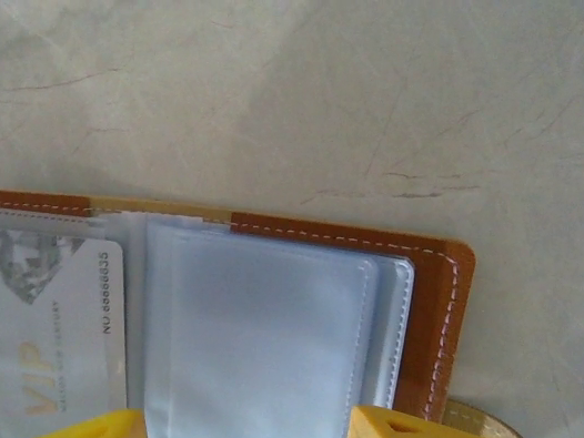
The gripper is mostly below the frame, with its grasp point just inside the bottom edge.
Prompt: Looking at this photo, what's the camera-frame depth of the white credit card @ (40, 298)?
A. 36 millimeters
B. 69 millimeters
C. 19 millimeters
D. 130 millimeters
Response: D

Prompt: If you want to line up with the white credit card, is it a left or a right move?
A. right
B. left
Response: B

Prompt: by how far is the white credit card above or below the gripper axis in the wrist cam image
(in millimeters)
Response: 7 millimeters up.

